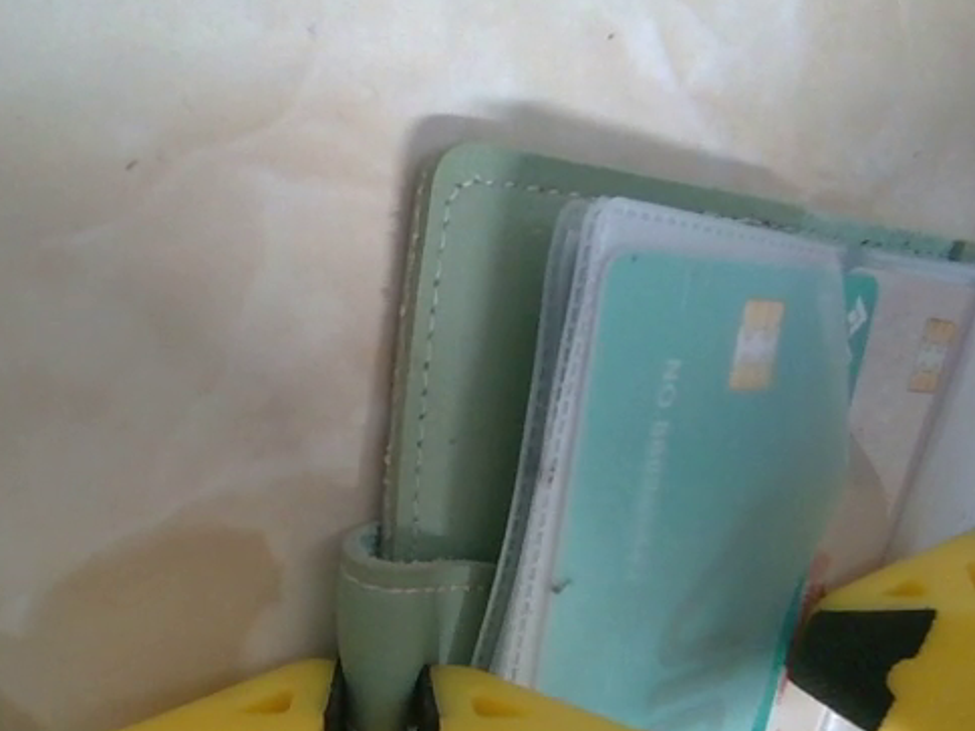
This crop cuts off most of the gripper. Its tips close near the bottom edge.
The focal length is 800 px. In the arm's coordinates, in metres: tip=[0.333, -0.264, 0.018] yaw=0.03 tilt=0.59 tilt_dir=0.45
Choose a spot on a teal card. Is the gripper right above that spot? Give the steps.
Teal card: at (710, 427)
Going straight down, the gripper lands at: (384, 702)
Offset right in the picture ≈ 0.038 m
Offset up in the picture ≈ 0.032 m
Picture right, in the arm's axes = (cos(yaw), sin(yaw)) = (cos(0.03), sin(0.03)) = (1.000, 0.030)
Picture up, in the arm's axes = (-sin(yaw), cos(yaw)) = (-0.030, 1.000)
Move = offset right × picture right + offset up × picture up = 0.038 × (1.000, 0.030) + 0.032 × (-0.030, 1.000) = (0.037, 0.033) m
Goal = tip + move = (0.333, -0.264) + (0.037, 0.033) = (0.370, -0.231) m
Distance to move = √(0.037² + 0.033²) = 0.050 m
Lined up (within 0.02 m)? 0.050 ≥ 0.02, so no
